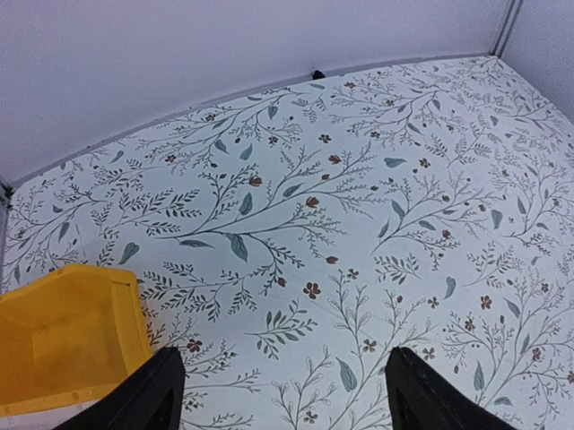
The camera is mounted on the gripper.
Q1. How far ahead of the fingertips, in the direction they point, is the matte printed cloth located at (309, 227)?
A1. 9.1 inches

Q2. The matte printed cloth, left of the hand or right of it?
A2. right

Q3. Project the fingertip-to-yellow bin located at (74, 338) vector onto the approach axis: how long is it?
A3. 4.4 inches

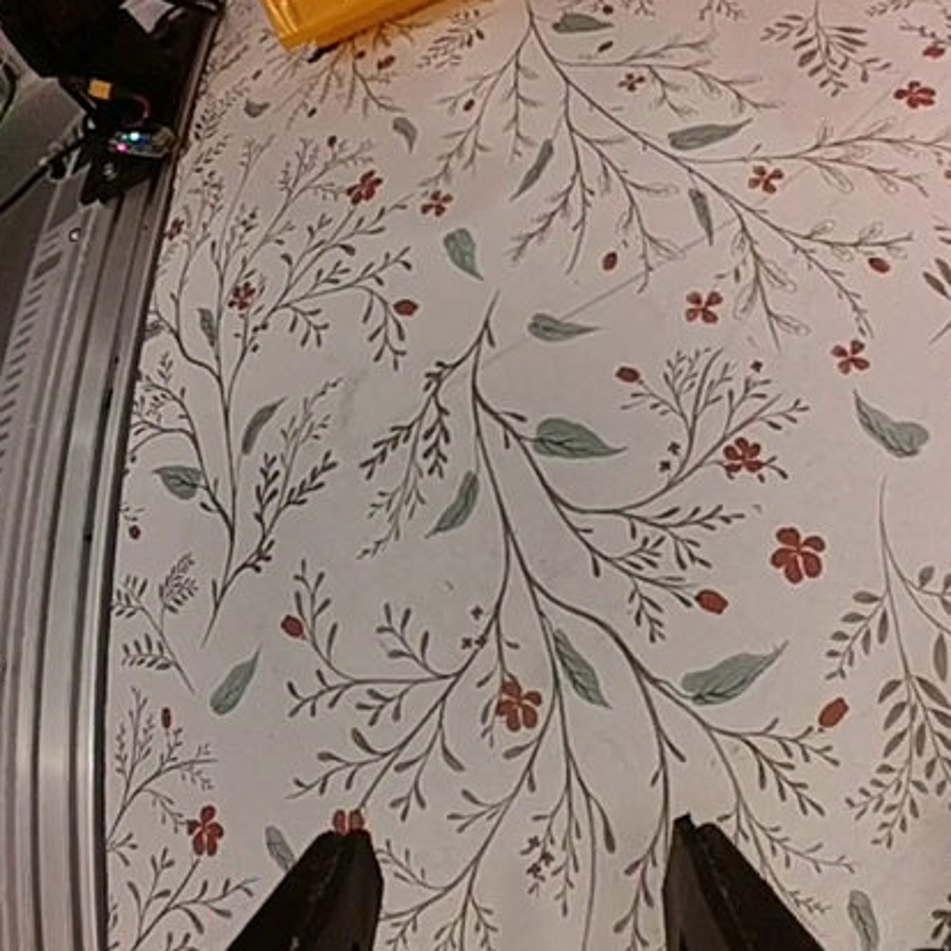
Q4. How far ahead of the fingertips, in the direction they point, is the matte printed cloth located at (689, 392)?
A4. 6.9 inches

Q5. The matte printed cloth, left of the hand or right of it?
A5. right

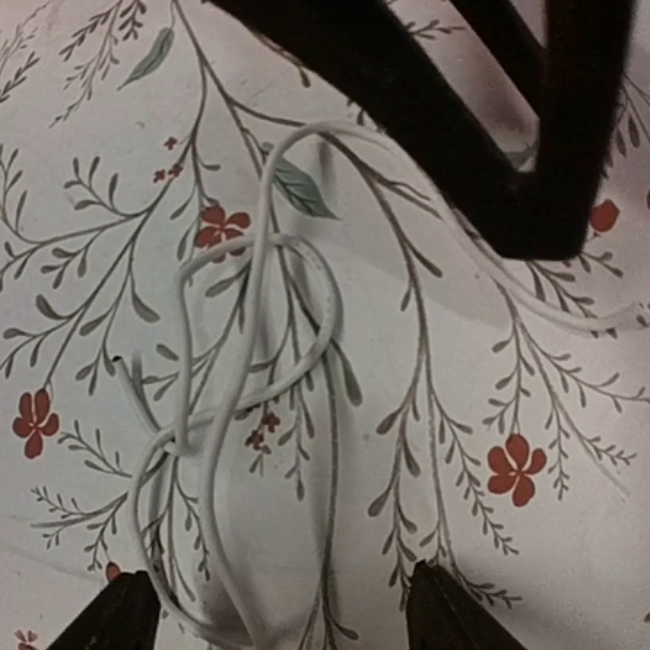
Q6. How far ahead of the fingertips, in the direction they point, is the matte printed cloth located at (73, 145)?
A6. 3.6 inches

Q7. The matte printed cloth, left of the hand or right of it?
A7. left

